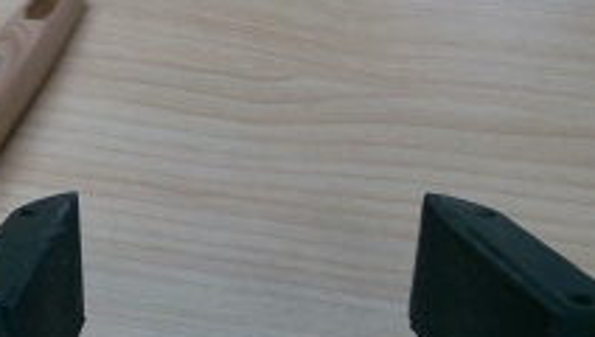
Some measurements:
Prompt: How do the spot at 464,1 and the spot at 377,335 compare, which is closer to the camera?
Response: The spot at 377,335.

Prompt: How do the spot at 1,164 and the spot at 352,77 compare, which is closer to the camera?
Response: The spot at 1,164.

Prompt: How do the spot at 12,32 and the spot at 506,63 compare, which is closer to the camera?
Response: The spot at 12,32.

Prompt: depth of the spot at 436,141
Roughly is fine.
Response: 204 mm.

